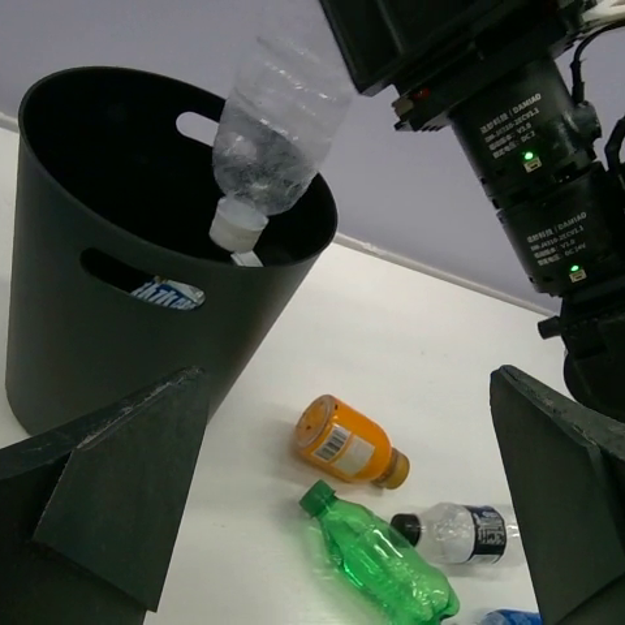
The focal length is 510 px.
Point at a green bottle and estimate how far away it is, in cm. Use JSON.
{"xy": [384, 567], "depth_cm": 42.6}
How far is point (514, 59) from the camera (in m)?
0.206
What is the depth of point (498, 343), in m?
0.853
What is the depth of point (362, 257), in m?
0.815
